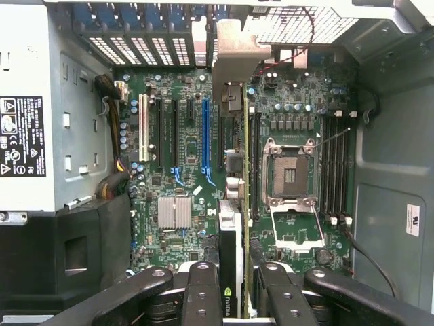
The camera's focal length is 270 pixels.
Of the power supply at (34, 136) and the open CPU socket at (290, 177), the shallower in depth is the power supply.
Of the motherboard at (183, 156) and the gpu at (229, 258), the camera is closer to the gpu.
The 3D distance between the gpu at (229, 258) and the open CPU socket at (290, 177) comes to 10.3 inches.
